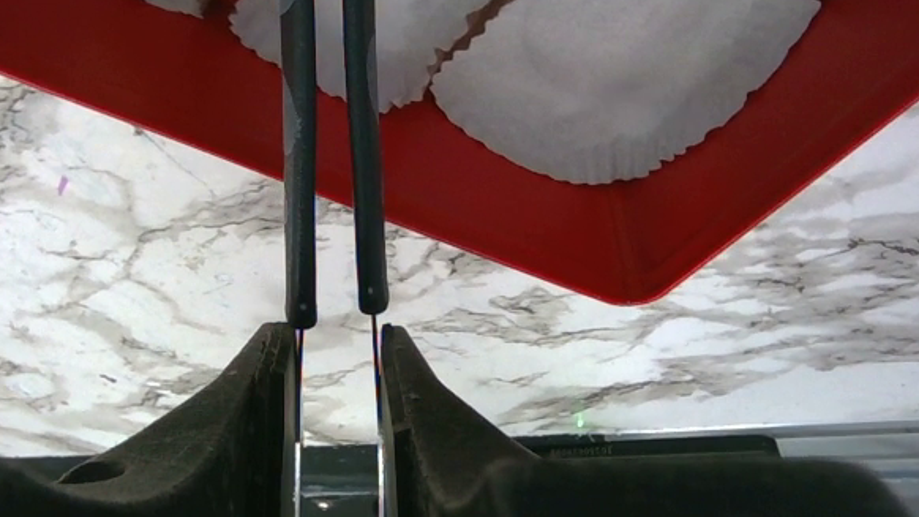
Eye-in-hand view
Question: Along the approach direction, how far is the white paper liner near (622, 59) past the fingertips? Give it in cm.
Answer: 8.8 cm

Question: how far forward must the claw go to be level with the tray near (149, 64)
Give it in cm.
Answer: 6.4 cm

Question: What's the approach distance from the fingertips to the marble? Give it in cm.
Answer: 11.5 cm

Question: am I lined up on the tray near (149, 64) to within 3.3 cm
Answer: no

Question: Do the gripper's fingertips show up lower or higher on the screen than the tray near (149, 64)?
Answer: lower

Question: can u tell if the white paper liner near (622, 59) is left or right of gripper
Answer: right

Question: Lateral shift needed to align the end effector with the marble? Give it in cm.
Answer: 14.7 cm left

